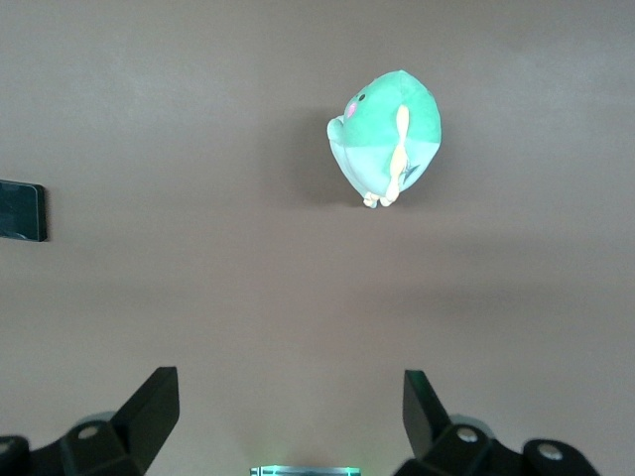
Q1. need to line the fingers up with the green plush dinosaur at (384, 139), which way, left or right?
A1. right

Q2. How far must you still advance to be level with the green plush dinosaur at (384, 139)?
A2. 22.9 centimetres

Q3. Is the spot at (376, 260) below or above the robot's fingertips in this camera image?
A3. above

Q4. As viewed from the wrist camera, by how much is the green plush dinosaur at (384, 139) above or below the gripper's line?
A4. 13.2 centimetres up

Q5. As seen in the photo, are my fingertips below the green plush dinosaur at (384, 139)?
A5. yes

